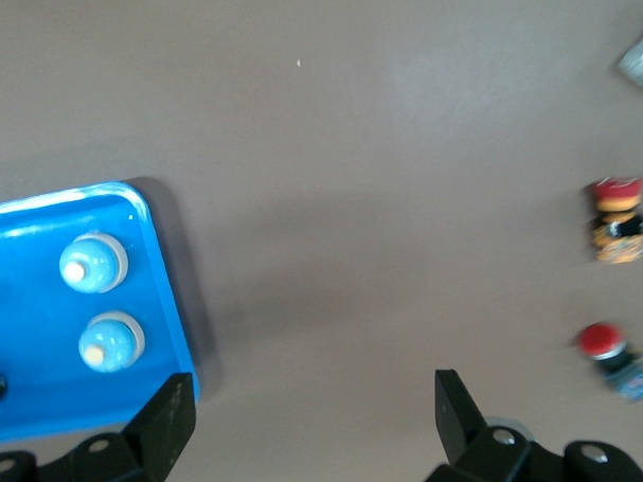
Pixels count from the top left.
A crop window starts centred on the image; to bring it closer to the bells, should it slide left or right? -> left
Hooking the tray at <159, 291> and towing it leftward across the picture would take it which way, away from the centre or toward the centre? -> away from the centre
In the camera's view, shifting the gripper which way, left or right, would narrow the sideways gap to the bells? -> left
